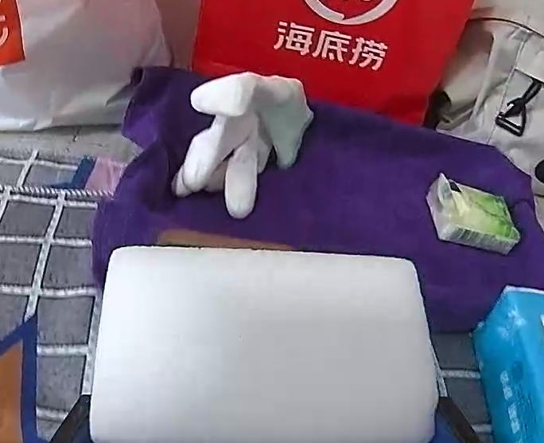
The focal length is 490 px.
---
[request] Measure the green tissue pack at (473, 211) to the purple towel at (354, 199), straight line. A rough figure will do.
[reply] 0.10 m
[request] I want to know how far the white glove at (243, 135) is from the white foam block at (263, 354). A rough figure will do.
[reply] 0.27 m
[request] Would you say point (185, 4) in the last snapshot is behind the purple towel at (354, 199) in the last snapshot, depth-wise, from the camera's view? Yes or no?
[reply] yes
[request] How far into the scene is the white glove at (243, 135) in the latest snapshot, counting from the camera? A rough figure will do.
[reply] 0.35 m
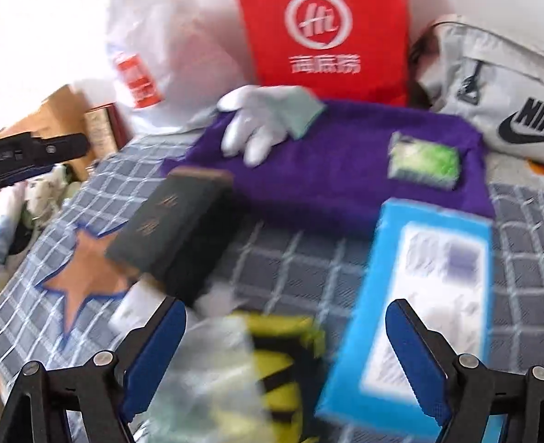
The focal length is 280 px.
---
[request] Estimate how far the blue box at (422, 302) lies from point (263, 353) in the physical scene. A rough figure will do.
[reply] 0.11 m
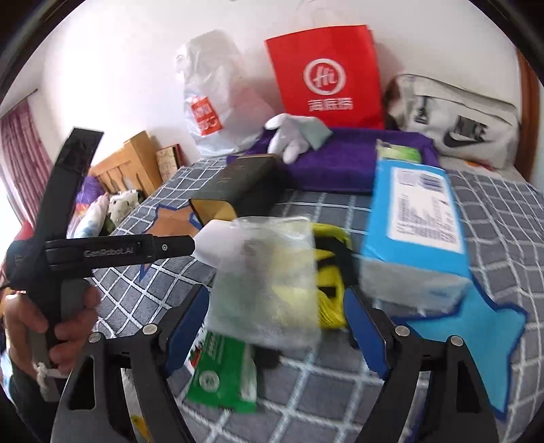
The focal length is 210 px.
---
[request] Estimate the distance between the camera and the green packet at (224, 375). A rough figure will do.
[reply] 0.13 m
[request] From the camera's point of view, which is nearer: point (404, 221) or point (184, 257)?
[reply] point (404, 221)
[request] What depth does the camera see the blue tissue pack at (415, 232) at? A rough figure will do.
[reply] 0.13 m
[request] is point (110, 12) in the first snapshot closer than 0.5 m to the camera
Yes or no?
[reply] yes
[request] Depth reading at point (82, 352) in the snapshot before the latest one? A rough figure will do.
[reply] 0.22 m
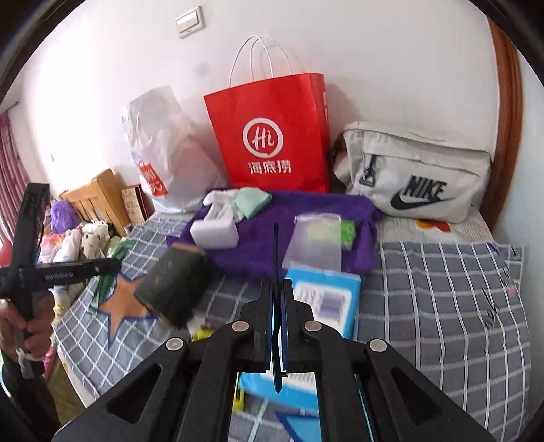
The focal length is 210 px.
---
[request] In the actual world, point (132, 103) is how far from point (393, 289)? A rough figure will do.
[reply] 0.59 m
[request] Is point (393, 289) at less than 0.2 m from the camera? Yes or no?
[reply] no
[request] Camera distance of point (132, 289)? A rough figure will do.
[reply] 0.34 m
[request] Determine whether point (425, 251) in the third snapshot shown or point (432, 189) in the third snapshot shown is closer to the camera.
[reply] point (425, 251) in the third snapshot shown
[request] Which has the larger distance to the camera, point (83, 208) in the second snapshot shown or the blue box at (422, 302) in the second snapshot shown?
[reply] point (83, 208) in the second snapshot shown
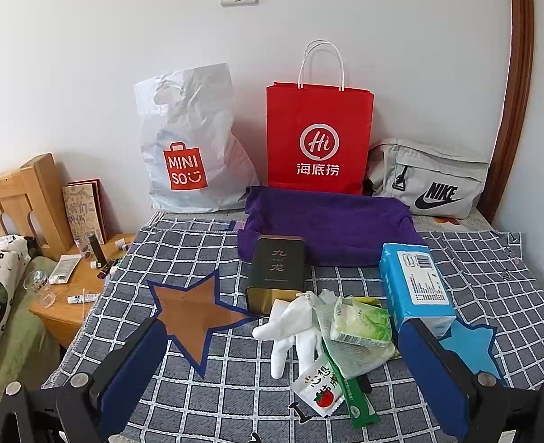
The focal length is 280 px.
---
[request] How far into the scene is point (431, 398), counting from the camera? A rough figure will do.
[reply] 0.07 m
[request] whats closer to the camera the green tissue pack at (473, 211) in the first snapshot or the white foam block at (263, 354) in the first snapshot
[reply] the white foam block
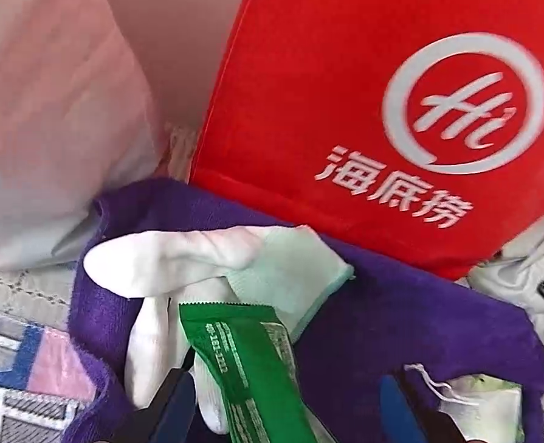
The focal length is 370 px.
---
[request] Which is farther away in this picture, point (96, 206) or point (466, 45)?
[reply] point (96, 206)
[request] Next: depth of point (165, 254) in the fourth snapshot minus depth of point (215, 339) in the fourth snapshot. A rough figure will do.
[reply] 0.25 m
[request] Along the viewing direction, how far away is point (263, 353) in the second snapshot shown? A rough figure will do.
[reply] 0.18 m
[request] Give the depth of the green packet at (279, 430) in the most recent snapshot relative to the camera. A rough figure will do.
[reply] 0.14 m
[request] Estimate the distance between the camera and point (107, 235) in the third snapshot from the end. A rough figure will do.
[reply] 0.95 m
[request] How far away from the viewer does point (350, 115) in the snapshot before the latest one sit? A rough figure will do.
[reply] 0.55 m
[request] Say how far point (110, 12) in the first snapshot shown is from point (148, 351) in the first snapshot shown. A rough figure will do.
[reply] 0.30 m
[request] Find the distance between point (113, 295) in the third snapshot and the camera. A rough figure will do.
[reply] 0.23 m
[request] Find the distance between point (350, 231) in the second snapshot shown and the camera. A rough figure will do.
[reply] 0.25 m
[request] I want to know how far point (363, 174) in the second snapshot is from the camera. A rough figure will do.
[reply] 0.31 m
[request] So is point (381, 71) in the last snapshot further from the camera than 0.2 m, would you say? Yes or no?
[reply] no
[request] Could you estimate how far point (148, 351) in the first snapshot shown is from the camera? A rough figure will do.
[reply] 0.10 m
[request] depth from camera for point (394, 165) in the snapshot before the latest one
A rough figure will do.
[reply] 0.62 m
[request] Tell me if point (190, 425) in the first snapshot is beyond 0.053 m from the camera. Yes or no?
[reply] yes
